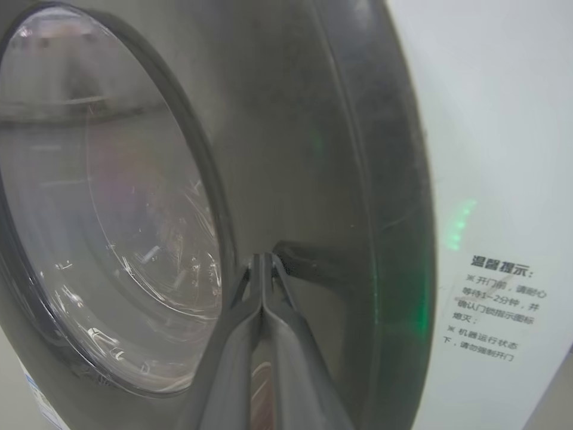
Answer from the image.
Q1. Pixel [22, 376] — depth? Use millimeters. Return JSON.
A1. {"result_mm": 557}

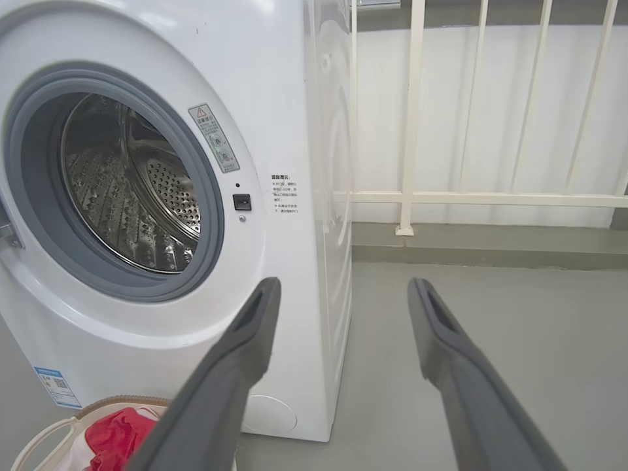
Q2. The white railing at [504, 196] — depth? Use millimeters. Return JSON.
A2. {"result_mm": 1107}

